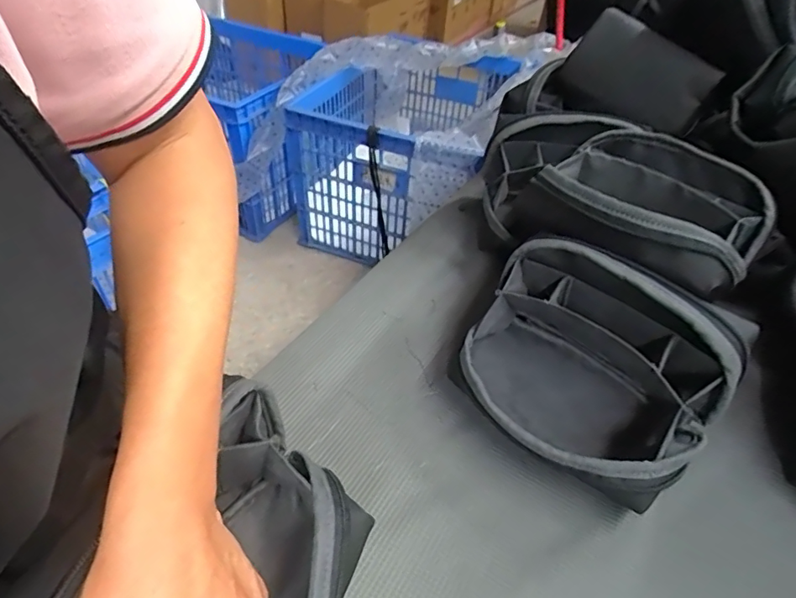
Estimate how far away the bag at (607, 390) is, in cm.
33.9
